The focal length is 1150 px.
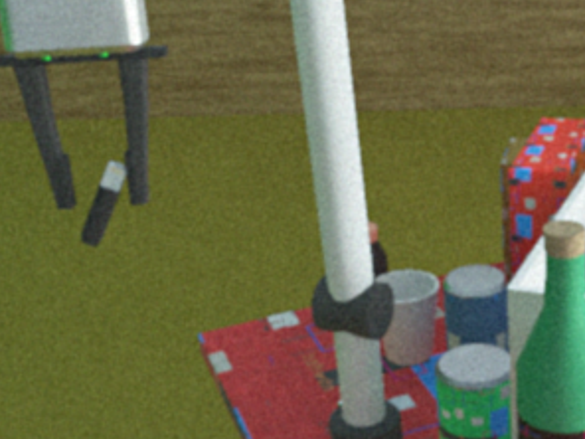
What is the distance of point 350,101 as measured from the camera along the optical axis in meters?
0.964

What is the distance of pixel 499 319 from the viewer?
113.4 centimetres

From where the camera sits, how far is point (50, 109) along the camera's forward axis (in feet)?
2.422

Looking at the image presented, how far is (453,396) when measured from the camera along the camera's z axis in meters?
1.002
